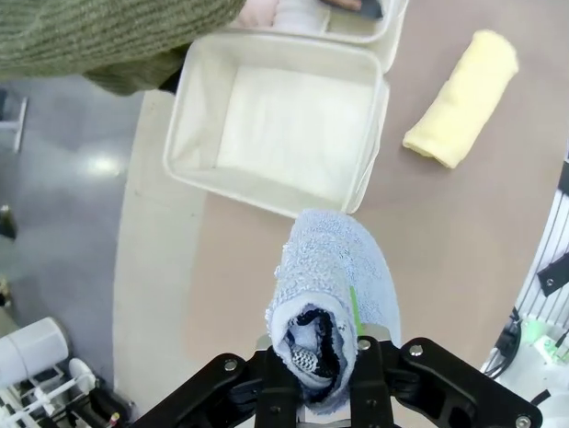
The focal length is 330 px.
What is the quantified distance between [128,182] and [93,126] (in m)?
0.524

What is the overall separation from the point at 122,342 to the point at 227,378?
2353 mm

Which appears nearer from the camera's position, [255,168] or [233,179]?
[233,179]

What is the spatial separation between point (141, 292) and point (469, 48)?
6.511 feet

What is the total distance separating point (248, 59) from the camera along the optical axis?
1.705 ft

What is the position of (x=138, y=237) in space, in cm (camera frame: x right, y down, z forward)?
(-84.7, 13.2, 180.5)

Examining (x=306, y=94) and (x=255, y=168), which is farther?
(x=255, y=168)

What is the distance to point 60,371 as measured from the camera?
2.354 meters

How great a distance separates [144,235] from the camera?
178.4 cm

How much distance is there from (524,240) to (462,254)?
11.4 cm

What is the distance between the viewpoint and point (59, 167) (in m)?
2.052

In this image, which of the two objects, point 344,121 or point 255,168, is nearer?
point 344,121

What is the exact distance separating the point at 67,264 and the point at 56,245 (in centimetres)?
19.4

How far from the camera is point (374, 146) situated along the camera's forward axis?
1.638ft

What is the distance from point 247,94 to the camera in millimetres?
559

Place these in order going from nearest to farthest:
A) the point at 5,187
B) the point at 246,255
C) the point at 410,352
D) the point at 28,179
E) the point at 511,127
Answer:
1. the point at 410,352
2. the point at 511,127
3. the point at 246,255
4. the point at 28,179
5. the point at 5,187

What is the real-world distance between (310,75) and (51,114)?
2.459 meters

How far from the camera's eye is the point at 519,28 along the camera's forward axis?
396 mm

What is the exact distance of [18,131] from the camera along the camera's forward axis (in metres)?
2.206

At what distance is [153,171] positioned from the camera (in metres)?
1.718

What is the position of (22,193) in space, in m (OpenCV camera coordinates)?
(-2.323, -0.184, 2.304)

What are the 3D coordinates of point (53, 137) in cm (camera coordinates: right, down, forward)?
(-174.7, -58.0, 205.5)

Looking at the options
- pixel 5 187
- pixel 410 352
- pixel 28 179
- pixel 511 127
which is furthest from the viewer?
pixel 5 187
